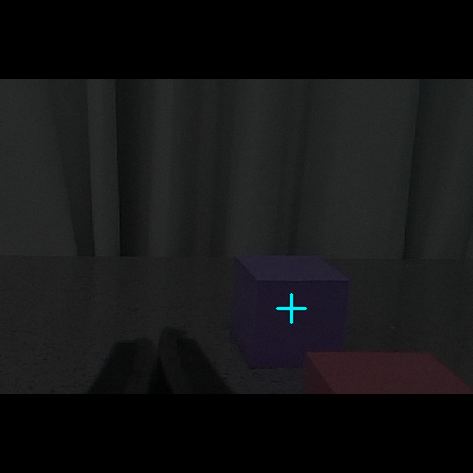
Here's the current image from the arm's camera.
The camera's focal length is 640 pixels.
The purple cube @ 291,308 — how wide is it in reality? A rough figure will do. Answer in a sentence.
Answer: The purple cube @ 291,308 has a width of 3 inches.
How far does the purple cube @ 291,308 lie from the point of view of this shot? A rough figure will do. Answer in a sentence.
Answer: The purple cube @ 291,308 lies at roughly 16 inches from the camera.
